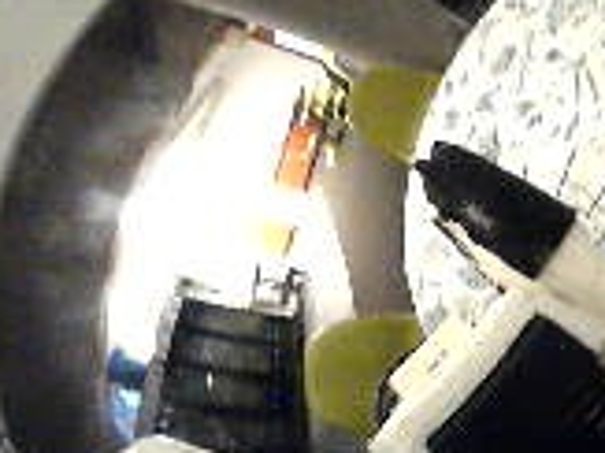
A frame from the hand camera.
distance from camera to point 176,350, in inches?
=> Its depth is about 133.3 in.
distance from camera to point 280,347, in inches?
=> Its depth is about 148.7 in.
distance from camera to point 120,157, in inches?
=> Its depth is about 88.4 in.
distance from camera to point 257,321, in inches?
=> Its depth is about 153.1 in.
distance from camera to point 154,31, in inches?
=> Its depth is about 69.4 in.
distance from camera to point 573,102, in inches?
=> Its depth is about 10.7 in.
